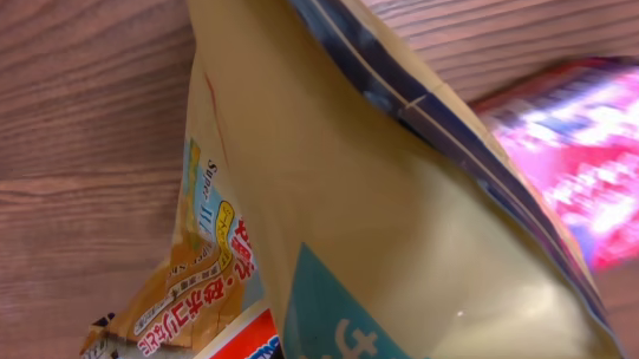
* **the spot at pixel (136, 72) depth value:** 23.1cm
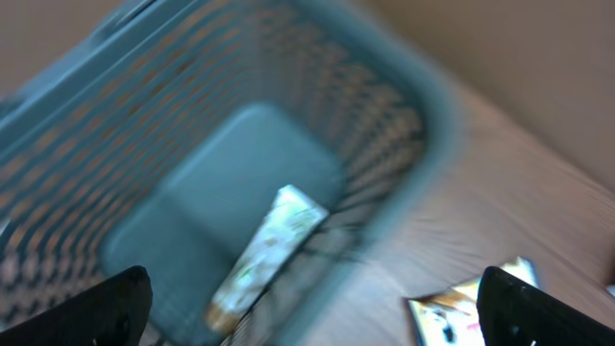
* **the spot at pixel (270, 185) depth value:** 49.5cm
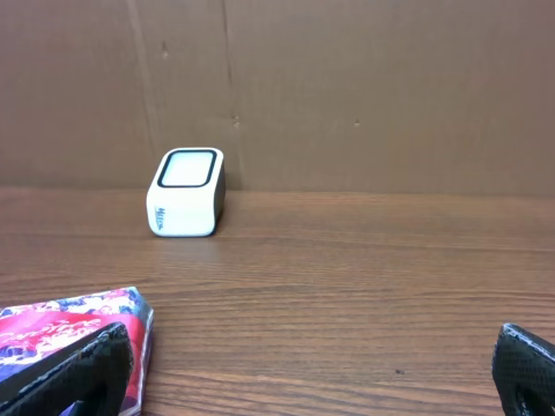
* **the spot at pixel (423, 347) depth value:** 31.6cm
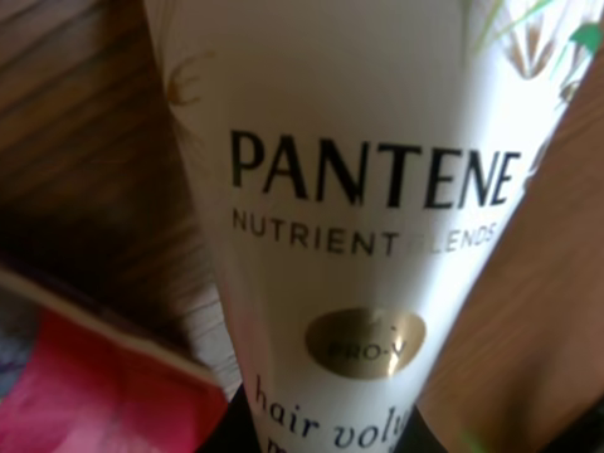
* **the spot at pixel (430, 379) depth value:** 26.9cm
